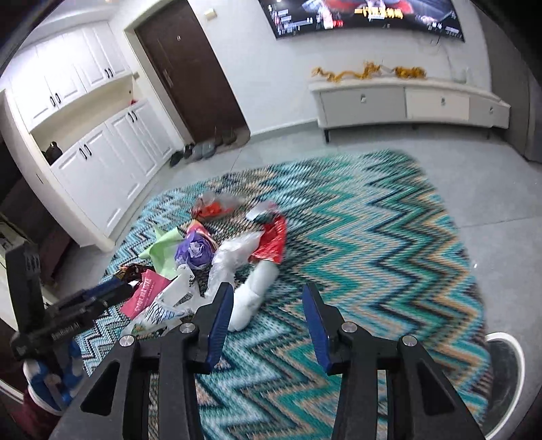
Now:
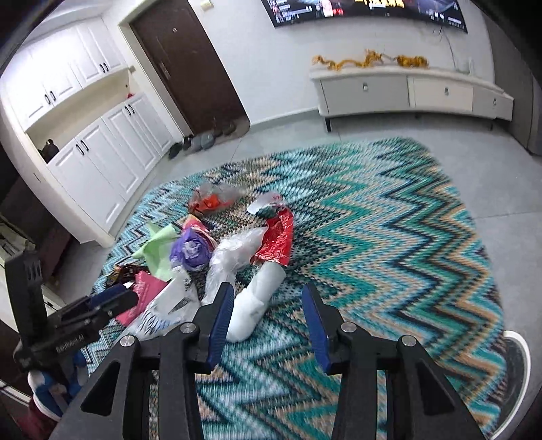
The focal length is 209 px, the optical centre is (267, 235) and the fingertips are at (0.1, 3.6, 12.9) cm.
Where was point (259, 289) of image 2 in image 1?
[255, 284]
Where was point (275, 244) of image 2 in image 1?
[270, 245]
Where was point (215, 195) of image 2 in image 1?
[217, 202]
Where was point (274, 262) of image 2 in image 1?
[269, 261]
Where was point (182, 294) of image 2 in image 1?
[186, 290]
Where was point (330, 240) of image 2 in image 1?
[320, 243]
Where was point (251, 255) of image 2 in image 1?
[249, 254]
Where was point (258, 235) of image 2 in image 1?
[255, 238]
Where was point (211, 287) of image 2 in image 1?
[213, 282]
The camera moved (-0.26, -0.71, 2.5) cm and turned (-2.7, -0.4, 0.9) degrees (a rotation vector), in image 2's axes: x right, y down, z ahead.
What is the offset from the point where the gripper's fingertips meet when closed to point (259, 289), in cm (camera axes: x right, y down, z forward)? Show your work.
Match in image 1: (255, 284)
Lens distortion: small
Corrected for the turn = (255, 284) rotated by (2.7, 0.4, -0.9) degrees = (257, 274)
Disparity in y = 274 - 289 = -15 px
Pixels from centre = 274 - 235 = 39 px
Depth = (focal length × move down - pixels from centre × move ahead) / disparity = (209 × (-0.71) - 39 × 2.5) / (-15) = (-148.39 - 97.5) / (-15) = -245.89 / (-15) = 16.4 cm
Right of the camera = (x - centre x) × depth / focal length = (259 - 267) × 16.4 / 209 = -0.6 cm
Down from the camera = (y - centre y) × depth / focal length = (289 - 235) × 16.4 / 209 = 4.2 cm
Offset = (right, down, depth) - fingertips = (-0.6, 4.2, 16.4) - (0.1, 3.6, 12.9) = (-0.7, 0.6, 3.5) cm
Is that point where the fingertips would close? no
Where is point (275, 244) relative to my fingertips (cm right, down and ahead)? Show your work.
Match in image 1: (270, 245)
Lens distortion: small
Corrected for the turn = (270, 245) rotated by (2.7, 0.4, -0.9) degrees = (272, 235)
Disparity in y = 235 - 244 = -9 px, too small to triangulate
Depth by eye ≈ 17.3 cm
Right of the camera = (x - centre x) × depth / focal length = (275 - 267) × 17.3 / 209 = 0.7 cm
Down from the camera = (y - centre y) × depth / focal length = (244 - 235) × 17.3 / 209 = 0.7 cm
Offset = (right, down, depth) - fingertips = (0.7, 0.7, 17.3) - (0.1, 3.6, 12.9) = (0.6, -2.9, 4.4) cm
Is that point where the fingertips would close? no
